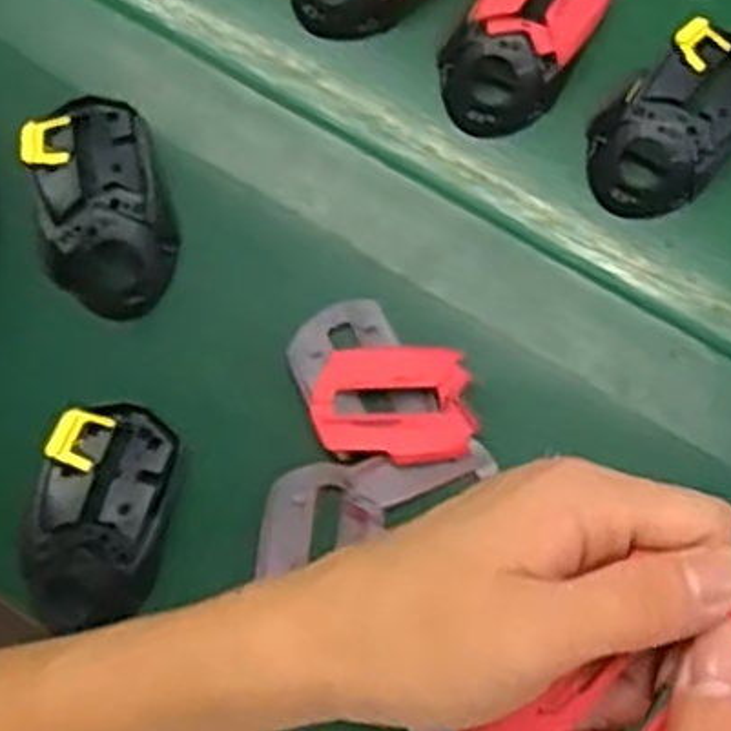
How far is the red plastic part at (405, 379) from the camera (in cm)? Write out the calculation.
Opposite edges: (308, 415), (473, 415)
True span ≈ 8.5 cm
Apparent span = 473 - 308 = 165 px
Focal length ≈ 1160 px
Depth = focal length × true span / apparent span = 1160 × 8.5 / 165 = 59.8 cm
